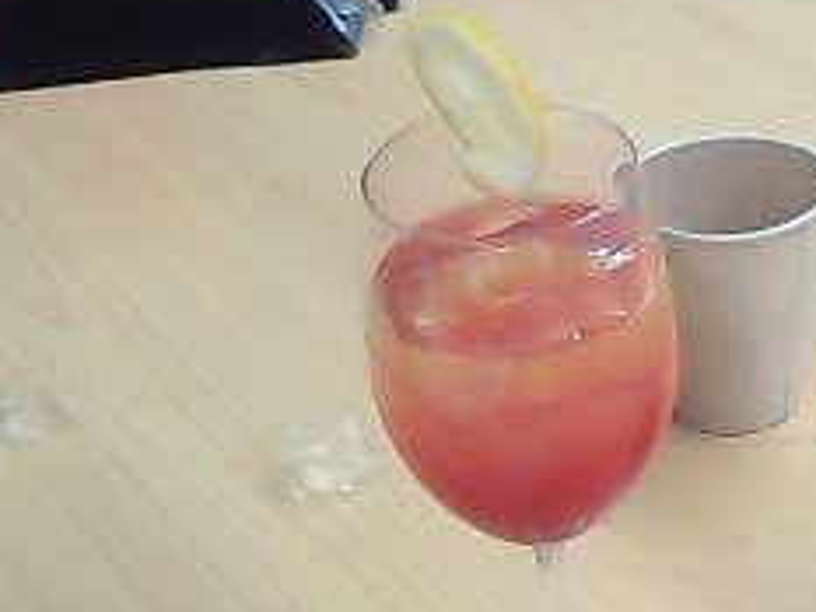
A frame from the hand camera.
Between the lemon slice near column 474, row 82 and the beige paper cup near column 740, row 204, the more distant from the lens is the beige paper cup.
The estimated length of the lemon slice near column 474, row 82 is 1.7in.
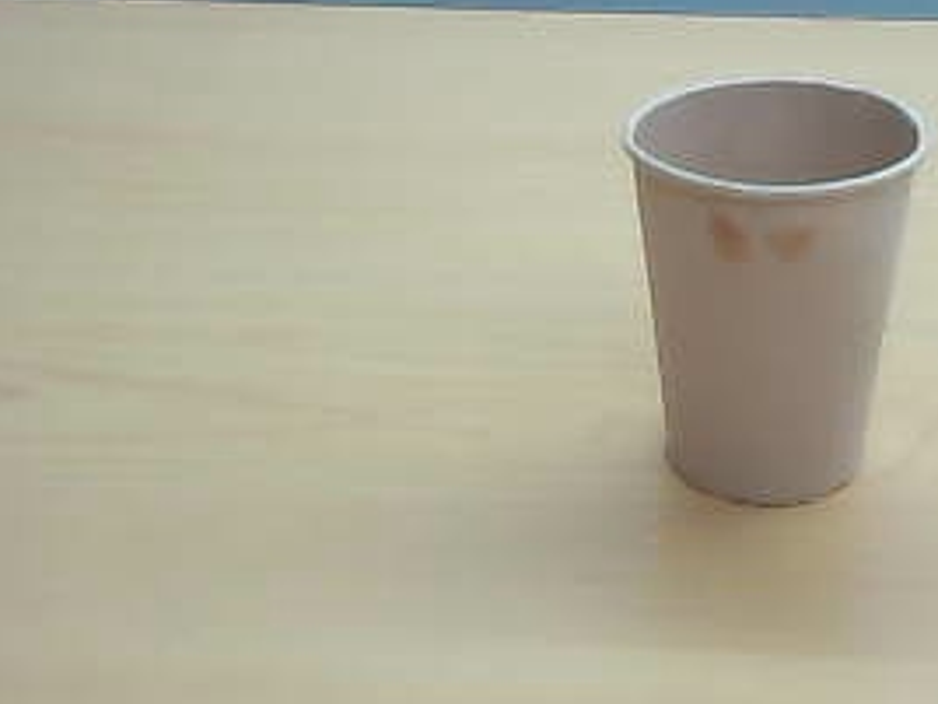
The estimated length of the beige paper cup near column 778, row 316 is 4.4in.
